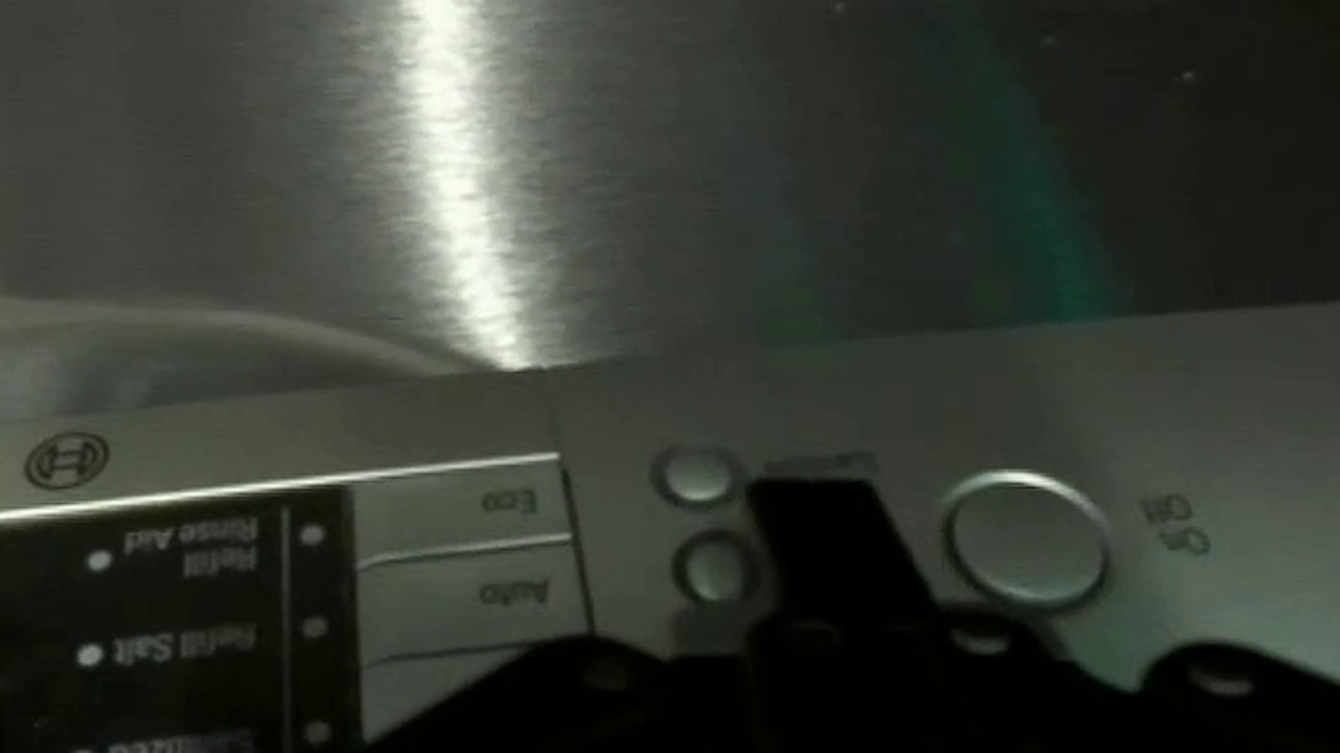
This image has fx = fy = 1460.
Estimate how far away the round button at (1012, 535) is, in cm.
19.0
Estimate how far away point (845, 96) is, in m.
0.308
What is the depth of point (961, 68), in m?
0.314
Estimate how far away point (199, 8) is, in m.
0.357
